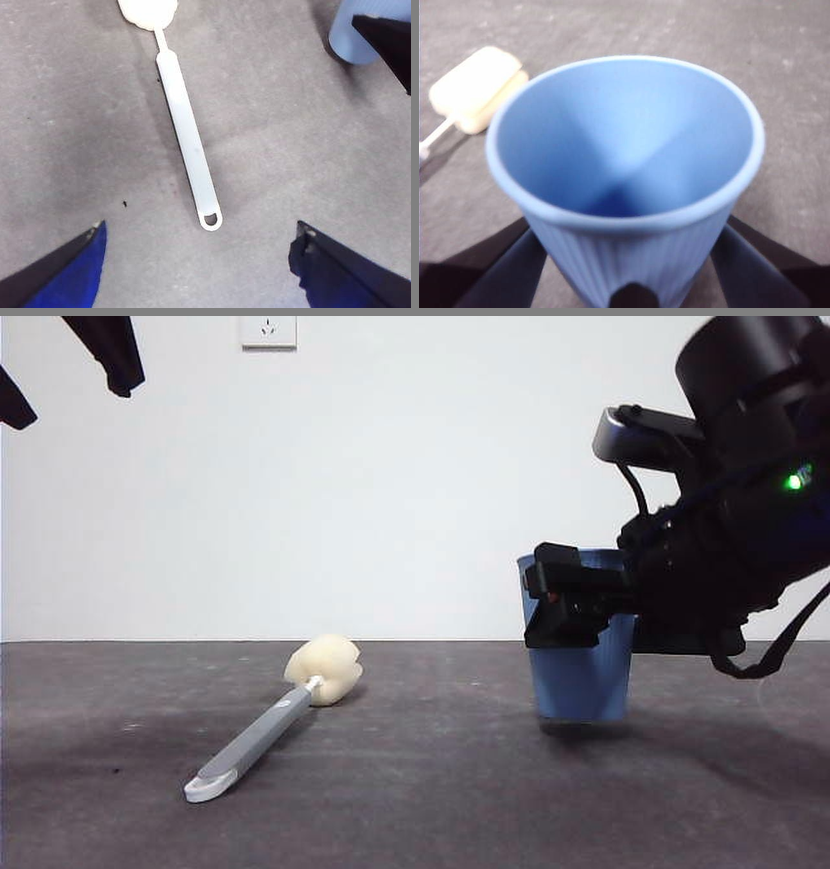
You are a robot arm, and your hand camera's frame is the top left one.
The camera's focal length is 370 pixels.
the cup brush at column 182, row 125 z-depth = 331 mm
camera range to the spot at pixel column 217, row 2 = 400 mm
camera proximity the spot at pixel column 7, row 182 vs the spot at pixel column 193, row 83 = The spot at pixel column 7, row 182
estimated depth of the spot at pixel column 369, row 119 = 385 mm
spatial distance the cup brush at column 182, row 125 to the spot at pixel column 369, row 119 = 194 mm
